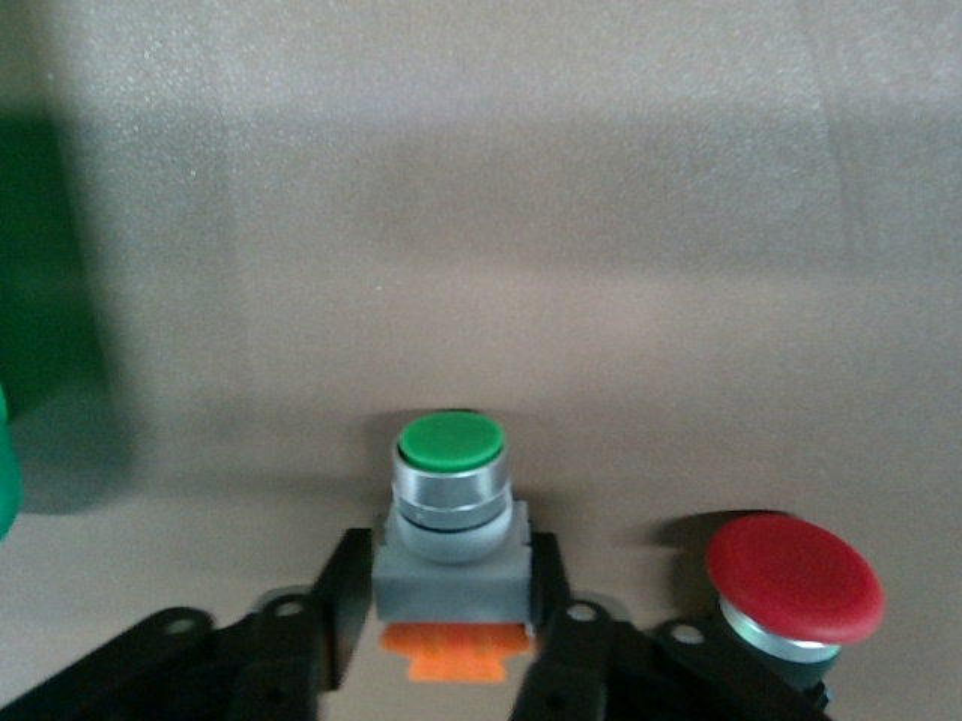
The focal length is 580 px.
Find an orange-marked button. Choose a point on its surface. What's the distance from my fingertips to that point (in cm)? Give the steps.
Where the fingertips would meet: pixel (449, 587), depth ≈ 16.4 cm
Orange-marked button: pixel (445, 652), depth ≈ 13.5 cm
Forward = object depth - fingertip depth = 13.5 - 16.4 = -2.9 cm
Right of the fingertips ≈ 0.1 cm
Down from the fingertips ≈ 0.4 cm
Distance = √(forward² + right² + down²) = √((-2.9)² + 0.1² + 0.4²) = 2.9 cm
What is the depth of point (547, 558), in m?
0.14
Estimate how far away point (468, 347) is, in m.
0.14
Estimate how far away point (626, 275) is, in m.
0.13
